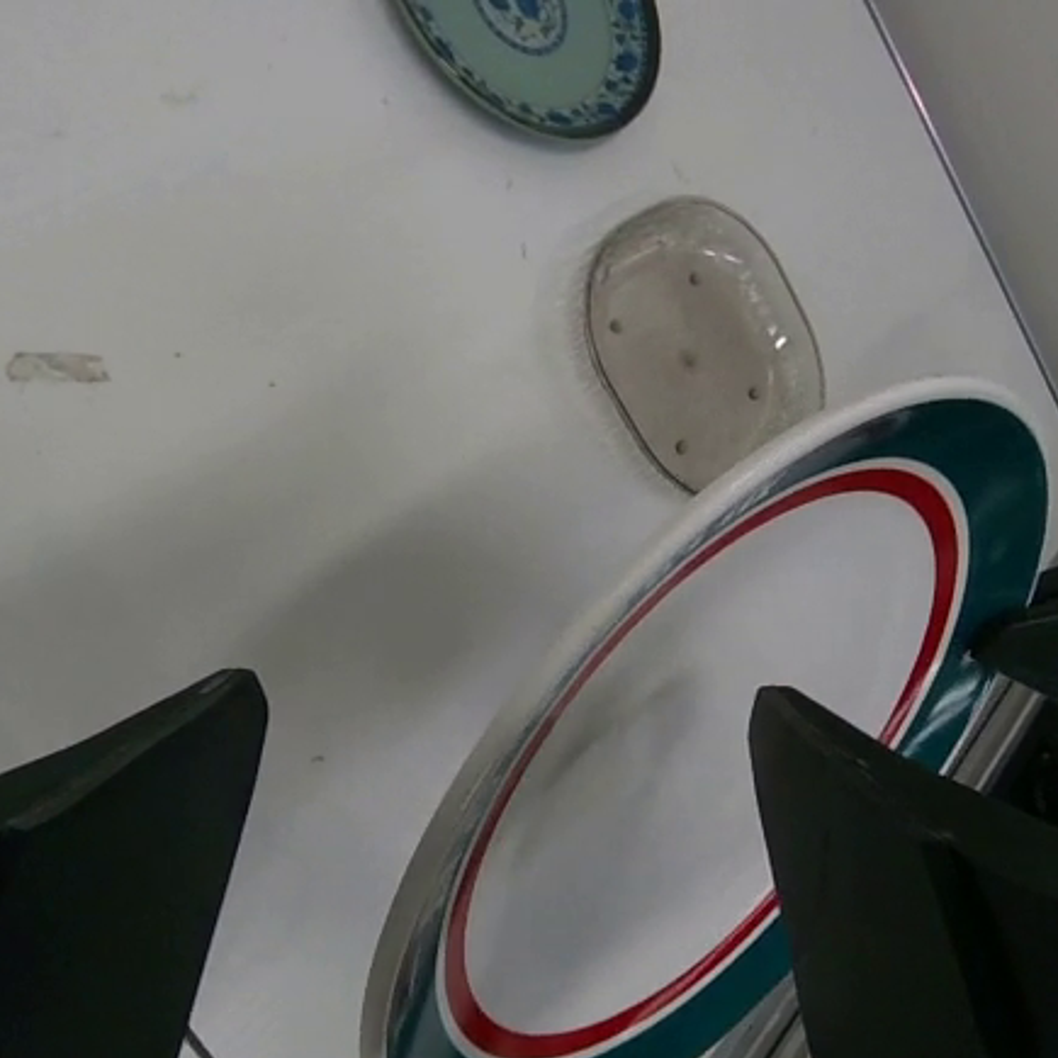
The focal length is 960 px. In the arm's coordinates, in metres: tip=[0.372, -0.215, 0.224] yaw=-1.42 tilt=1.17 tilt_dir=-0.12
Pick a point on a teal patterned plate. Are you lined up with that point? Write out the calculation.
Teal patterned plate: at (558, 66)
Going straight down, the gripper lands at: (501, 698)
Error right in the picture ≈ 0.137 m
Error up in the picture ≈ 0.319 m
Picture right, in the arm's axes = (cos(yaw), sin(yaw)) = (cos(-1.42), sin(-1.42)) = (0.150, -0.989)
Picture up, in the arm's axes = (-sin(yaw), cos(yaw)) = (0.989, 0.150)
Move = error right × picture right + error up × picture up = 0.137 × (0.150, -0.989) + 0.319 × (0.989, 0.150) = (0.336, -0.088) m
Goal = tip + move = (0.372, -0.215) + (0.336, -0.088) = (0.708, -0.303) m
Distance to move = √(0.336² + (-0.088)²) = 0.347 m
Lined up (within 0.02 m)? 0.347 ≥ 0.02, so no
